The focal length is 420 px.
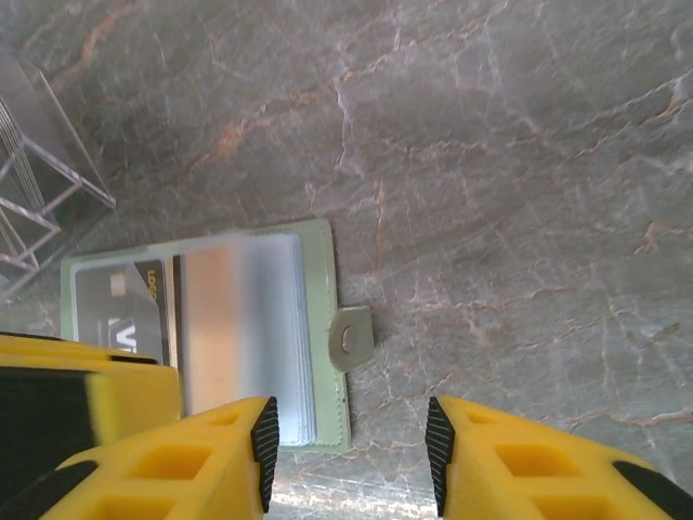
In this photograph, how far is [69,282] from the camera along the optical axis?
0.778 ft

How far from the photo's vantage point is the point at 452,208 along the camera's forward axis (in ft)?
0.602

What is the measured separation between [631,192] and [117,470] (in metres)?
0.187

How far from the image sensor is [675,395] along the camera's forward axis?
0.516ft

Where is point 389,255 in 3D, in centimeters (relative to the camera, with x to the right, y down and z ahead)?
(1.7, -0.1, 19.0)

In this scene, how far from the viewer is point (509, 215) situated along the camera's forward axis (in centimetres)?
17.7

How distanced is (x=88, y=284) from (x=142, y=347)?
0.050m

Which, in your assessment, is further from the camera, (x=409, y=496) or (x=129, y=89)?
(x=129, y=89)

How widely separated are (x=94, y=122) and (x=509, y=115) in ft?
0.731

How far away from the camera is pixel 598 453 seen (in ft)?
0.213

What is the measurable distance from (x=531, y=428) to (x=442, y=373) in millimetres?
110

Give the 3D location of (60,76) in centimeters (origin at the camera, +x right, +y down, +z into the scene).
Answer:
(-17.3, -10.7, 24.9)

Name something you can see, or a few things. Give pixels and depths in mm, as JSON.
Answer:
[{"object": "flat sage-green card holder", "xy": [322, 271], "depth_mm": 197}]

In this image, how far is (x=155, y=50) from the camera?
0.231 meters

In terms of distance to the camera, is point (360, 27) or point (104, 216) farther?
point (104, 216)

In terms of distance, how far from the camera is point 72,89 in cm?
24.5

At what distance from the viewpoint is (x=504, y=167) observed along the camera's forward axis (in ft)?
0.587

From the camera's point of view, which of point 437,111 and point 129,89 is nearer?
point 437,111
